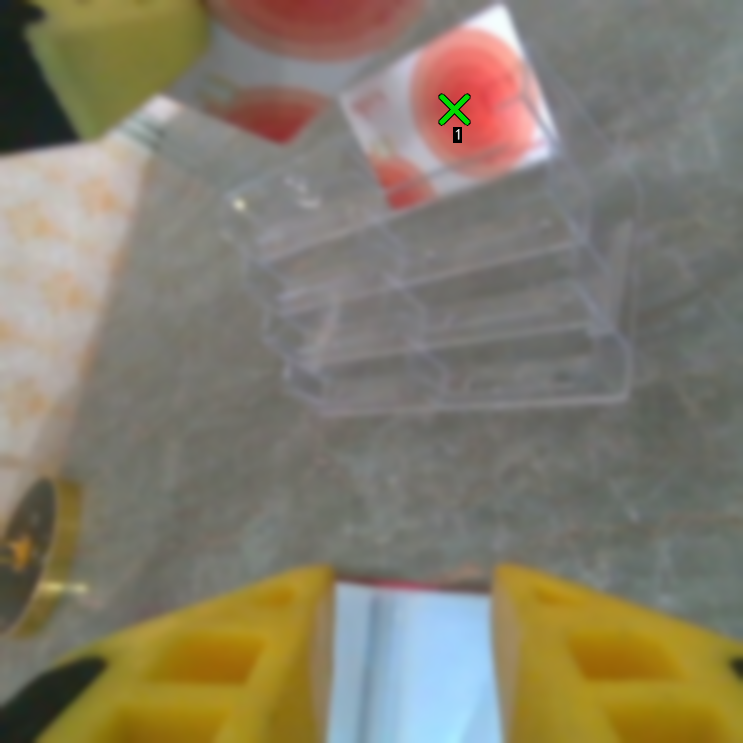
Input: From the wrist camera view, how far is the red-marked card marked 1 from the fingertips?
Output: about 0.195 m
